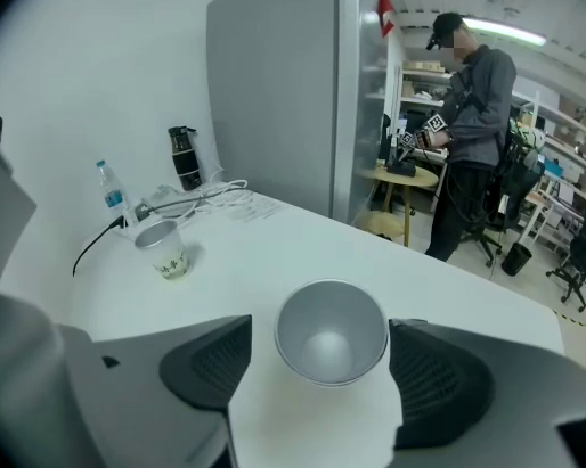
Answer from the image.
Question: What's the length of the vector from the spot at (417, 172) to the silver cup @ (330, 331)? Give it in centimetres.
Answer: Best guess: 127.9 cm.

Question: closest to cam between the silver cup @ (330, 331) and the spot at (278, 96)?
Answer: I'd say the silver cup @ (330, 331).

Question: Find the depth of the spot at (417, 172). Give it in centimetres.
Answer: The camera is 95.7 cm from the spot at (417, 172).

